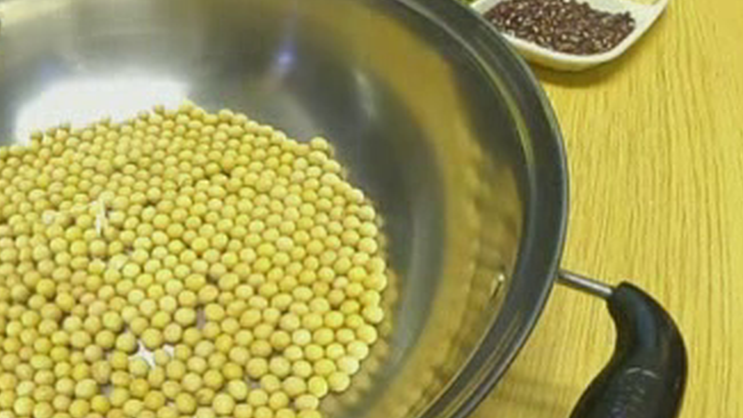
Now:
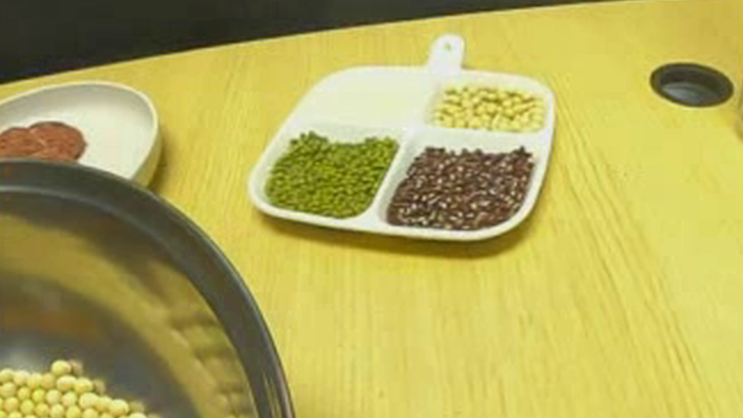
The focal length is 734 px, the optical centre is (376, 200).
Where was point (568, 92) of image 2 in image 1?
out of view
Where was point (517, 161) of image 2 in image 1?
[619, 21]
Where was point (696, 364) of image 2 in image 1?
[718, 240]
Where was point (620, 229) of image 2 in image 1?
[691, 113]
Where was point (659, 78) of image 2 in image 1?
out of view
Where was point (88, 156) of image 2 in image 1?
out of view
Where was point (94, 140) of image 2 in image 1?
out of view
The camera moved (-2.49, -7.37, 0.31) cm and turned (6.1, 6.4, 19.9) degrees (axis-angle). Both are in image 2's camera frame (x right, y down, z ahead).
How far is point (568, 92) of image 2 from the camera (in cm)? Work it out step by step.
In image 1: out of view, so can't triangulate
Estimated depth: about 47.2 cm
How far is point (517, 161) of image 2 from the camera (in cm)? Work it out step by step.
In image 1: (619, 21)
Lens distortion: too large to triangulate
Estimated depth: about 39.4 cm
